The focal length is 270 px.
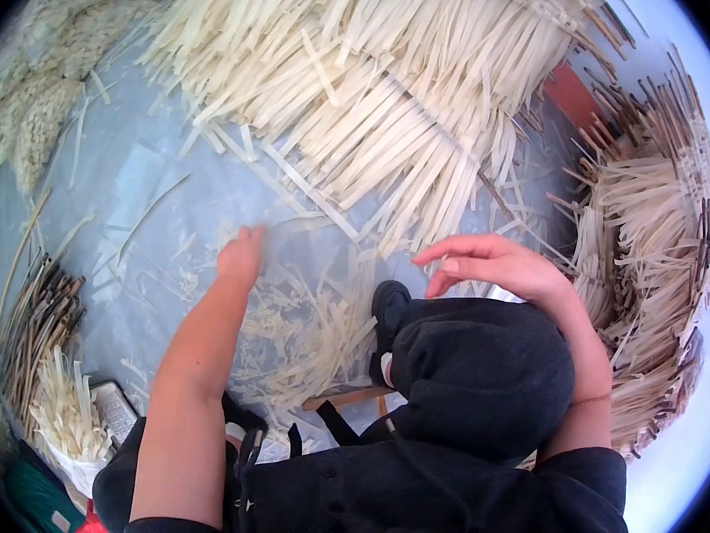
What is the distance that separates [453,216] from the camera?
594mm

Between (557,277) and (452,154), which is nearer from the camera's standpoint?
(557,277)

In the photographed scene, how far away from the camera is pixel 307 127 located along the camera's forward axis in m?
0.499

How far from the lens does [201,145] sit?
0.481 meters

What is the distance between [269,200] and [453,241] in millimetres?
399

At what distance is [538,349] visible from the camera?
0.184 m

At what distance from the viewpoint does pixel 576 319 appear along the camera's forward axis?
0.213 metres

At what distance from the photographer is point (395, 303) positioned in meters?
0.567

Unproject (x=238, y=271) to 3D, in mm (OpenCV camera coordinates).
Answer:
(-188, 9, 411)

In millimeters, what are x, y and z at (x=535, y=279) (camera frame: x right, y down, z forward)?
(178, 14, 226)

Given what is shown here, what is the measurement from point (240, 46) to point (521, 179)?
2.686 ft

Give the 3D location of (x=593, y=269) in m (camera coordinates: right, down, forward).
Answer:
(0.687, 0.011, 0.557)

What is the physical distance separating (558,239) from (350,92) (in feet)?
2.636

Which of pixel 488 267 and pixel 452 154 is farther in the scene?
pixel 452 154

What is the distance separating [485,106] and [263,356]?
2.612ft

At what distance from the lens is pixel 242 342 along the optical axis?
1.815ft

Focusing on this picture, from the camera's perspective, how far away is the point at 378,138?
0.516 metres

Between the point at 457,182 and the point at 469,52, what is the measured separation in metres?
0.333

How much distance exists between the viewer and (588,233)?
1.798ft

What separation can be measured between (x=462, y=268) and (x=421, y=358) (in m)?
0.100

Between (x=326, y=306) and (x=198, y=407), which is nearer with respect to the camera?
(x=198, y=407)
